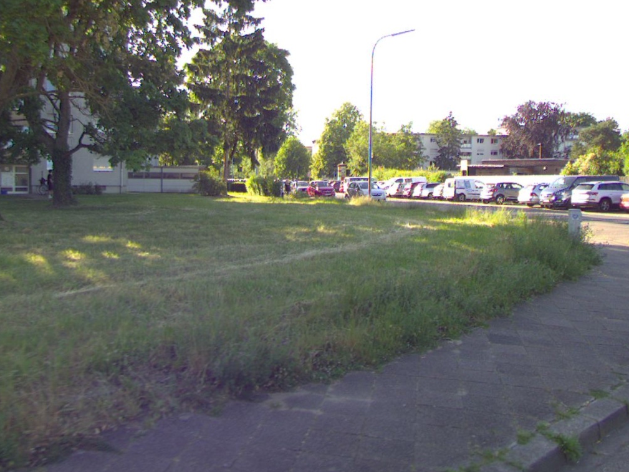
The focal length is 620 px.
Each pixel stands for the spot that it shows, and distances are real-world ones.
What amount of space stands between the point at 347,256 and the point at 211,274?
261cm

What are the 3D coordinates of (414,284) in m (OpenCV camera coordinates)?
(1.01, 0.47, 6.56)

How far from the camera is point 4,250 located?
9268 mm

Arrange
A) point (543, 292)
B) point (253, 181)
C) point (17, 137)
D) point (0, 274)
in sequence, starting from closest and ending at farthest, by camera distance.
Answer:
point (0, 274) < point (543, 292) < point (17, 137) < point (253, 181)

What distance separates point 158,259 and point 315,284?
2.86 meters

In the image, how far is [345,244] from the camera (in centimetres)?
1127

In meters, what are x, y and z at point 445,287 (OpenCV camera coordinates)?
(1.42, 0.54, 7.04)

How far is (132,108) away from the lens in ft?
45.3

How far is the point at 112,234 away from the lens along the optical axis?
492 inches

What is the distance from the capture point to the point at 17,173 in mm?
42072

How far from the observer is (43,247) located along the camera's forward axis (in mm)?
9912

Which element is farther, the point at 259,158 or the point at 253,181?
the point at 253,181

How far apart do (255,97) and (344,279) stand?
126 feet

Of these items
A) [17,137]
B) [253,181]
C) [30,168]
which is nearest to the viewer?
[17,137]

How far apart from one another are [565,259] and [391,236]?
12.3 feet

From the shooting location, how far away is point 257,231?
44.7 feet

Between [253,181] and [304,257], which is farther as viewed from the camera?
[253,181]

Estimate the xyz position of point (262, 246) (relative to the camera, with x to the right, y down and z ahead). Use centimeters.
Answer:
(-90, 17, 1043)

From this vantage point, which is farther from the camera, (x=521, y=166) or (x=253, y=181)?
(x=521, y=166)

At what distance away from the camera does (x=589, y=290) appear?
331 inches

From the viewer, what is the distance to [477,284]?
25.0 ft

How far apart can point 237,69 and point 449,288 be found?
132 feet

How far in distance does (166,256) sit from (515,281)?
4.84 metres
